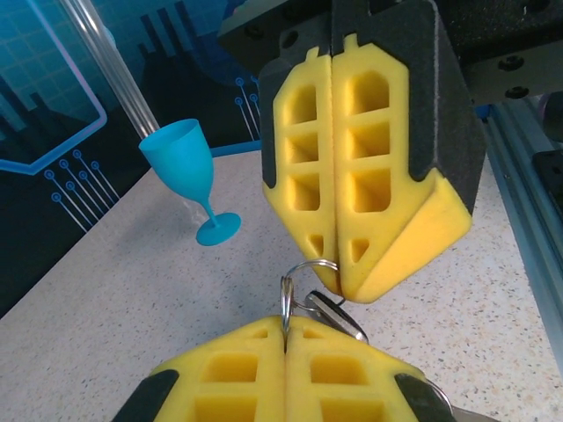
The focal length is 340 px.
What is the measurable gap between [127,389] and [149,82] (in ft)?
2.104

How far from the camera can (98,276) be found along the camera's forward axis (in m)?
0.535

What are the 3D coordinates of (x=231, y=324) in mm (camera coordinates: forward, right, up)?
(378, -55, -126)

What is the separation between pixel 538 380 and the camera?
247 millimetres

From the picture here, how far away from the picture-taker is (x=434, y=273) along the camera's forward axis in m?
0.345

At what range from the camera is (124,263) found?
21.32 inches

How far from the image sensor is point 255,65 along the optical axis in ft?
0.417

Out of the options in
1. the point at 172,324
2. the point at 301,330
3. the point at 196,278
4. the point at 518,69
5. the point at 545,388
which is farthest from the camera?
the point at 196,278

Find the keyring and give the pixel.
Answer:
[318,264]

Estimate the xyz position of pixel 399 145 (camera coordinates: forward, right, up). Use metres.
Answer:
(0.075, 0.026, 0.014)

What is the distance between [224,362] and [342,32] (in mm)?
83

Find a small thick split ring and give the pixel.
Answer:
(287,296)

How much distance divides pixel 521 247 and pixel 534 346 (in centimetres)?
11.1

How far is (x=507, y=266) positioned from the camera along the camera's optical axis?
0.325 m

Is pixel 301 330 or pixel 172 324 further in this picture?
pixel 172 324

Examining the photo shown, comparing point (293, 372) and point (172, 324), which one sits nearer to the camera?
point (293, 372)

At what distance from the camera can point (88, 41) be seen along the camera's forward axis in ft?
2.308

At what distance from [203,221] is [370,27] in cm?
51.3

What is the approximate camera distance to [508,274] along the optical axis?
1.044 ft

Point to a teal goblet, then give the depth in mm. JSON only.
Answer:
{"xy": [188, 170], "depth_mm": 438}
